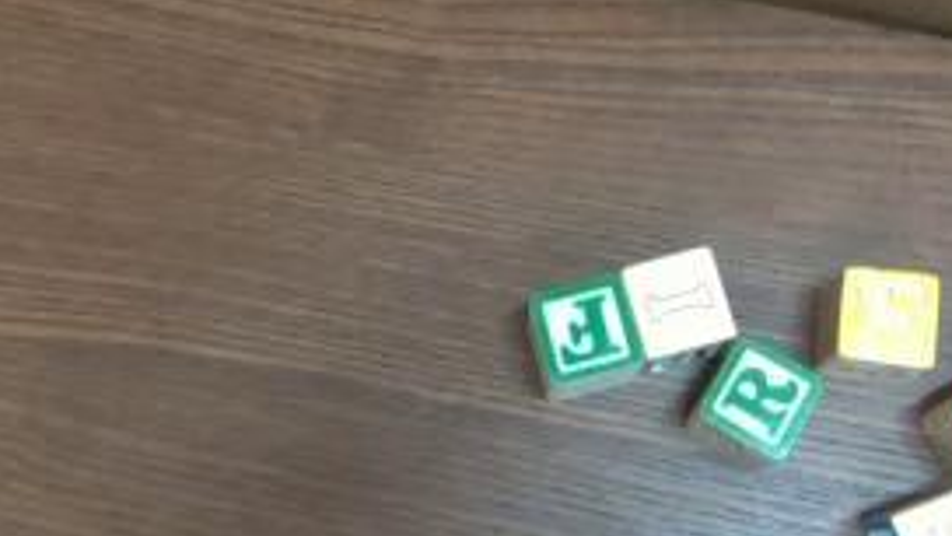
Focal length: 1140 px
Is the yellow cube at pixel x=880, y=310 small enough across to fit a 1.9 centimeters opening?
No.
